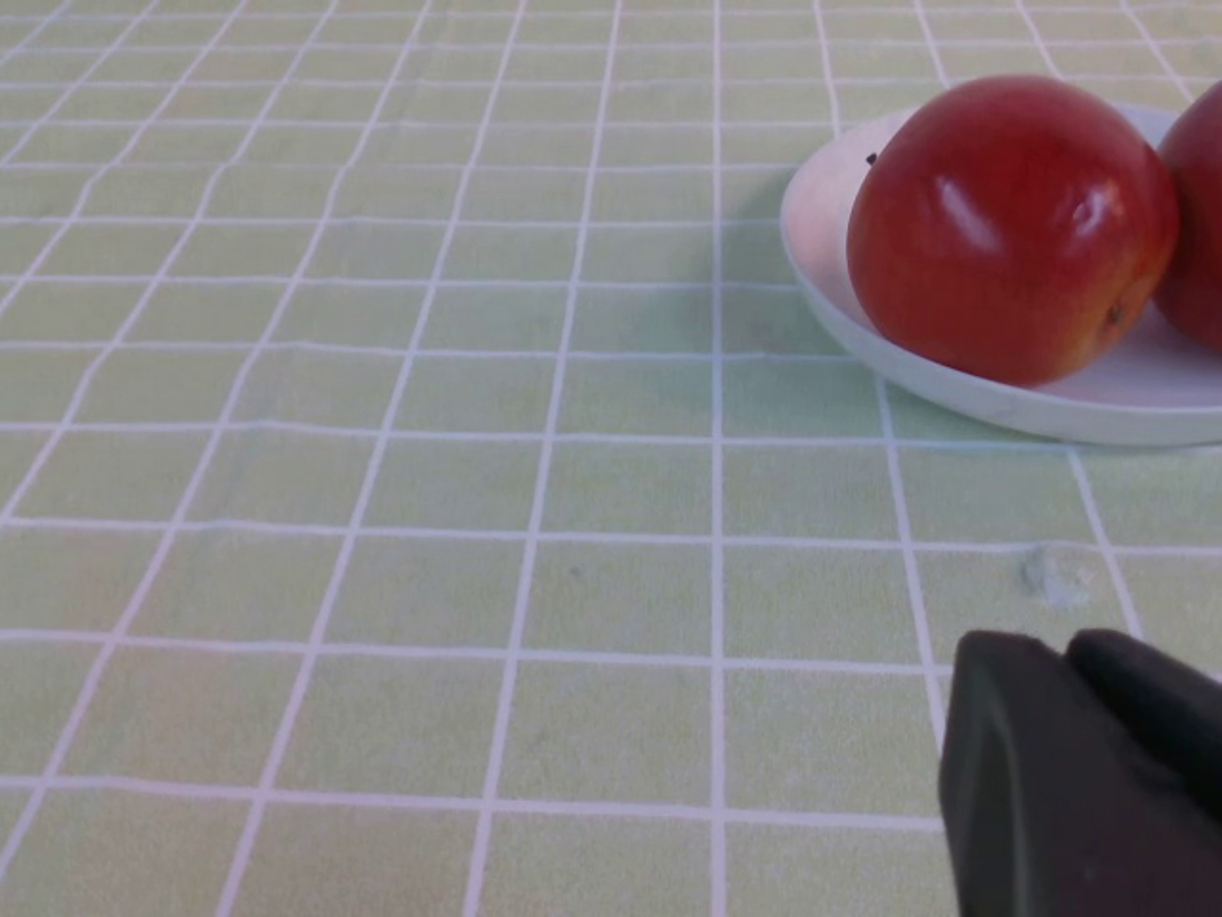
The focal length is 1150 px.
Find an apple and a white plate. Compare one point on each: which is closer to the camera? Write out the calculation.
Apple: at (1016, 211), depth ~ 28.4 cm
White plate: at (1152, 392), depth ~ 32.8 cm
Depths: 28.4 < 32.8
Closer: apple
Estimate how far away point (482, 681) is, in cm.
26.7
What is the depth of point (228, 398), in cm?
35.0
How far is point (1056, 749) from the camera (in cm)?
8.6
